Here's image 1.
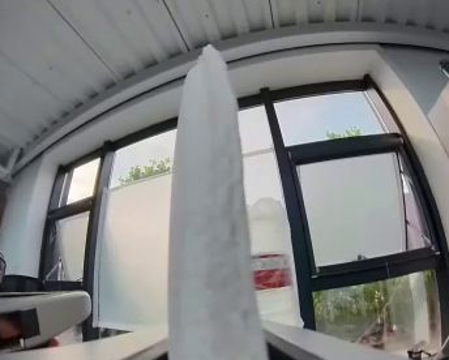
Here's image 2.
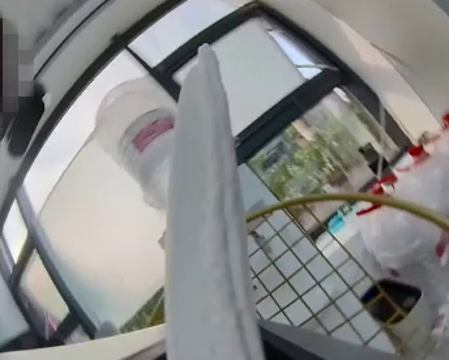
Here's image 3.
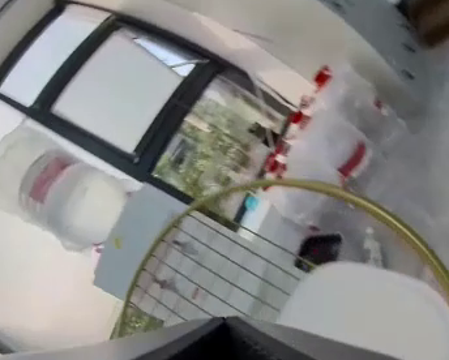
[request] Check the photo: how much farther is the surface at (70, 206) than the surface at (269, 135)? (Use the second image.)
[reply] The extra depth of the surface at (70, 206) over the surface at (269, 135) is 0.21m.
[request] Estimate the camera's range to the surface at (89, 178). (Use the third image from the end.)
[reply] The distance between the camera and the surface at (89, 178) comes out to 1.99m.
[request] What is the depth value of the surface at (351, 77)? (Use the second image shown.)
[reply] The distance from the camera to the surface at (351, 77) is 1.06m.
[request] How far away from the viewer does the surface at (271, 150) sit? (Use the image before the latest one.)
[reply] The camera depth at the surface at (271, 150) is 1.25m.
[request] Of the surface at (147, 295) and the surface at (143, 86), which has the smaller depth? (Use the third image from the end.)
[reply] Depth-wise, of the surface at (147, 295) and the surface at (143, 86), the nearer is the surface at (147, 295).
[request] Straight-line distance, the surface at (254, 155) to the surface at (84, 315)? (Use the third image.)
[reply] The segment joining the surface at (254, 155) and the surface at (84, 315) has a length of 1.62m.
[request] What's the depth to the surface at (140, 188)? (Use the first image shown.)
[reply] From the lens, the surface at (140, 188) is about 1.64m away.
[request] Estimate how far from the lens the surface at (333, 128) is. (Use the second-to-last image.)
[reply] The depth of the surface at (333, 128) is 1.24m.
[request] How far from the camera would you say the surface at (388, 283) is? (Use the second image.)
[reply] The surface at (388, 283) is at a depth of 0.54m.
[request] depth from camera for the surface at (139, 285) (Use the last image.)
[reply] The range from the camera to the surface at (139, 285) is 0.40m.
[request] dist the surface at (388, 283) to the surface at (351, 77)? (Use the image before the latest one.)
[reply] The distance of the surface at (388, 283) from the surface at (351, 77) is about 1.14m.
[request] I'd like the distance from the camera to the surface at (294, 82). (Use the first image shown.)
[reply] Seen from the camera, the surface at (294, 82) lies at a depth of 1.59m.
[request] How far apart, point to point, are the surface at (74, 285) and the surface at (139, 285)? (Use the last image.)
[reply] The Euclidean distance from the surface at (74, 285) to the surface at (139, 285) measures 0.98m.
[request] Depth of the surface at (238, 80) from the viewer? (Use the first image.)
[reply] The distance between the lens and the surface at (238, 80) is 1.57m.
